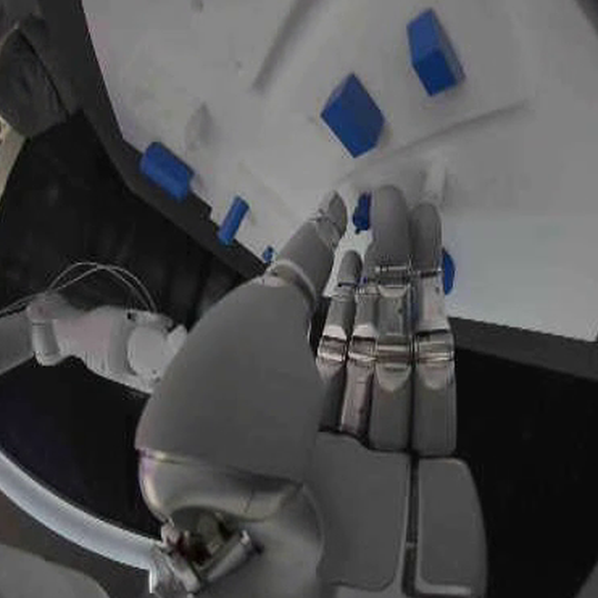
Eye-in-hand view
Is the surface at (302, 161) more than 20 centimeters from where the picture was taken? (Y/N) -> N
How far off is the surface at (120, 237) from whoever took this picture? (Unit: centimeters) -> Its depth is about 61.4 centimeters.
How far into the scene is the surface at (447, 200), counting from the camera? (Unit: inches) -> I'd say 3.8 inches.
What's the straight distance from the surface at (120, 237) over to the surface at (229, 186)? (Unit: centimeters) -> I'd say 71.6 centimeters.
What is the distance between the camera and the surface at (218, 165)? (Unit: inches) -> Maybe 7.5 inches.
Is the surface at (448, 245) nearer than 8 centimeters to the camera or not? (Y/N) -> N
